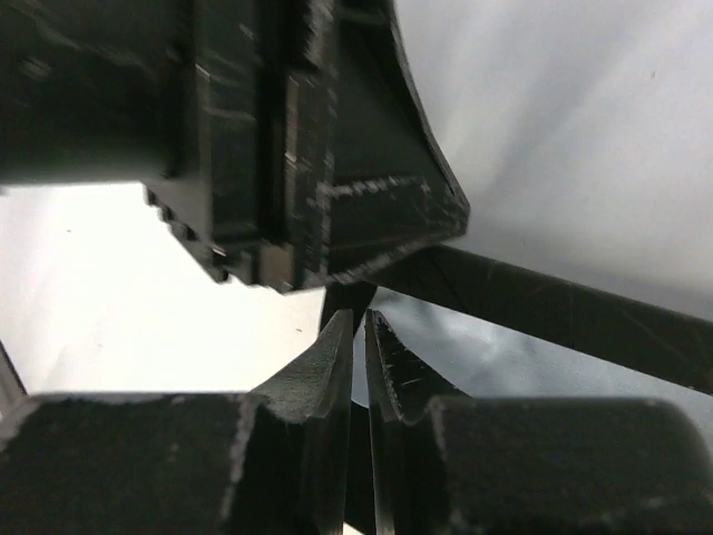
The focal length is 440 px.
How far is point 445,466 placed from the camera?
3.3 centimetres

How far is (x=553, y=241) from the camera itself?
0.160 m

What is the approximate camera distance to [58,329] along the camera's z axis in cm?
31.2

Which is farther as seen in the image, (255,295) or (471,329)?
(255,295)

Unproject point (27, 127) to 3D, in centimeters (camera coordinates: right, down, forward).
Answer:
(-5.8, -2.5, 7.4)

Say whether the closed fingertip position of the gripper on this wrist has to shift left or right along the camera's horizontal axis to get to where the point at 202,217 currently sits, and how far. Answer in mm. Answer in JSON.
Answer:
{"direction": "left", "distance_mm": 31}

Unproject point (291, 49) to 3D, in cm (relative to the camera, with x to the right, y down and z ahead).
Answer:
(-1.4, -4.4, 8.7)

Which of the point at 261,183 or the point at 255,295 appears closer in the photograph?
the point at 261,183

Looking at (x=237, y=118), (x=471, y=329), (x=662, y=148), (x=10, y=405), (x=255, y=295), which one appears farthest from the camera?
(x=10, y=405)

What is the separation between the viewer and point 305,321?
21.2cm

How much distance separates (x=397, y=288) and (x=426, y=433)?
4.65 inches

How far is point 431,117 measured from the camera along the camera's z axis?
18.3 cm

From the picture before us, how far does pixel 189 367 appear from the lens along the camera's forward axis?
24.9 cm

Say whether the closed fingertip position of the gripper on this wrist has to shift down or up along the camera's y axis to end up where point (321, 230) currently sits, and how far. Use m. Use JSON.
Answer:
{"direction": "up", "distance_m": 0.026}

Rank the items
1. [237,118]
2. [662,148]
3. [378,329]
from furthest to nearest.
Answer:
[662,148] > [378,329] > [237,118]

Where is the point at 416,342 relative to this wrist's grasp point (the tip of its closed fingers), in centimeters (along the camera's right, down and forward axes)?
(2.4, 1.4, 3.5)

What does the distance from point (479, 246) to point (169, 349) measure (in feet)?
0.622

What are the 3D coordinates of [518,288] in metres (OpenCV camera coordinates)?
(0.051, 0.006, 0.140)

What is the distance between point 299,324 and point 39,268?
0.792ft

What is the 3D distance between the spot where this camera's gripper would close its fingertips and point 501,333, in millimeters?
59

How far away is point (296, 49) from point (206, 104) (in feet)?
0.071

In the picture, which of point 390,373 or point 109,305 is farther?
point 109,305

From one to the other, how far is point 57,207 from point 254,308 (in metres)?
0.198

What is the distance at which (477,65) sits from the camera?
17.4 cm

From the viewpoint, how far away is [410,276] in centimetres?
15.7

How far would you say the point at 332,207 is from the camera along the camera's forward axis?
0.113 meters
